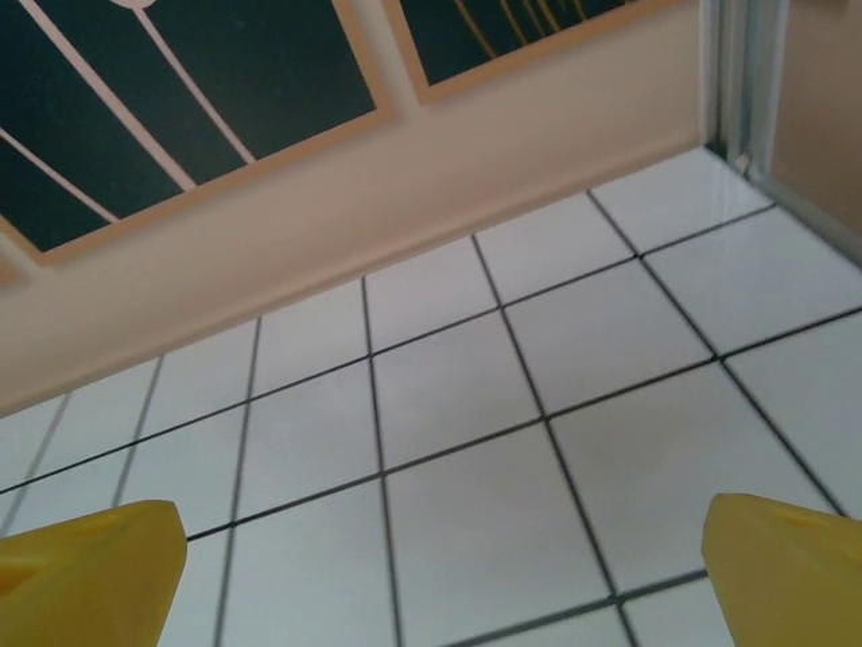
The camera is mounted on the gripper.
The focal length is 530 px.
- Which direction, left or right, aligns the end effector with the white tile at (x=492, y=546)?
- Right.
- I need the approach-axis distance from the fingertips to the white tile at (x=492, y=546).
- 11.8 cm.
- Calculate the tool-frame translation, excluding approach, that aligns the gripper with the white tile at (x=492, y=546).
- 2.8 cm to the right, then 14.0 cm down.
